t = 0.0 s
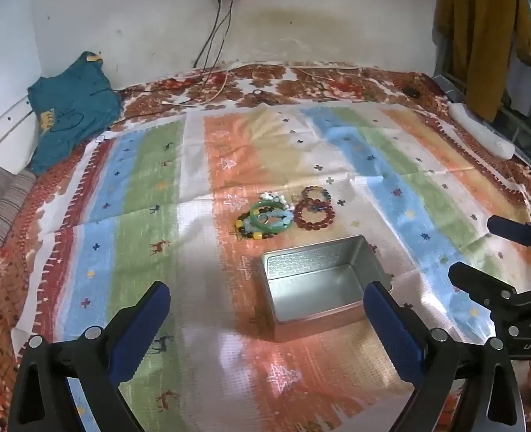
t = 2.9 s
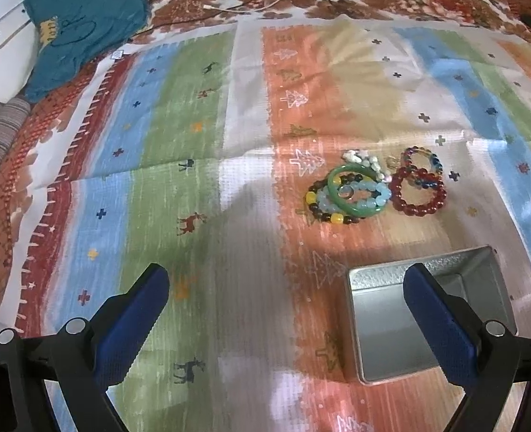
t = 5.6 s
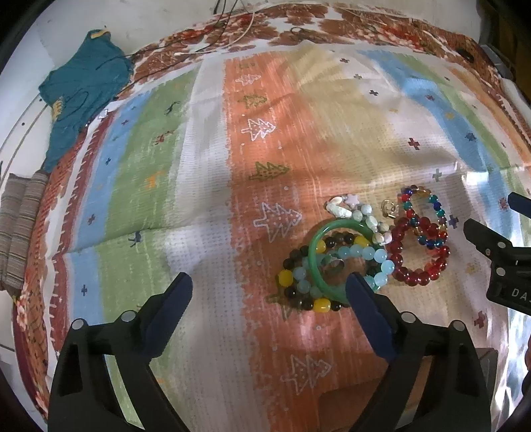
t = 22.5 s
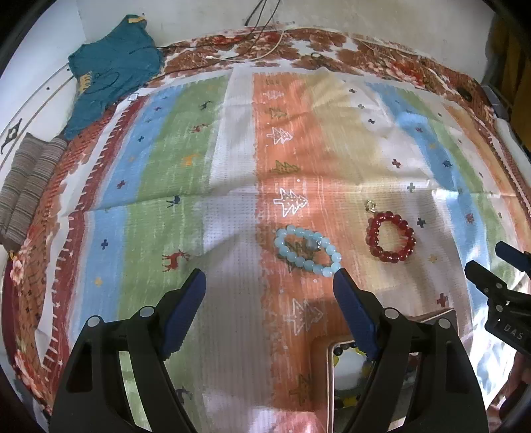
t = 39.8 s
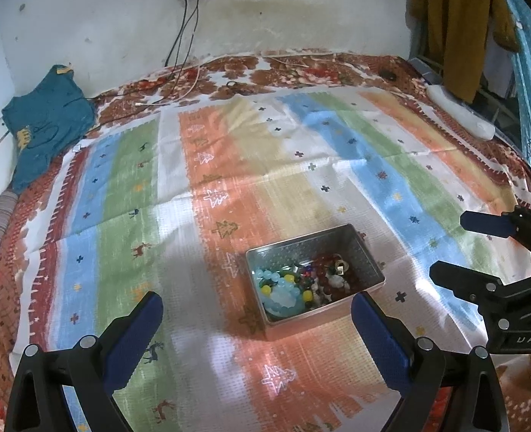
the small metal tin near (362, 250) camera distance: 26.4 centimetres
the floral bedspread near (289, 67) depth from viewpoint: 83.9 centimetres
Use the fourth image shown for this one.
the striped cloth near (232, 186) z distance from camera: 25.5 centimetres
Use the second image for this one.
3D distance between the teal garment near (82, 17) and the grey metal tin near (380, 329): 97.8 centimetres
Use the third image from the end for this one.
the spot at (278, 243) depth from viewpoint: 17.8 centimetres
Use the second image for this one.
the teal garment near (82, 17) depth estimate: 56.5 centimetres
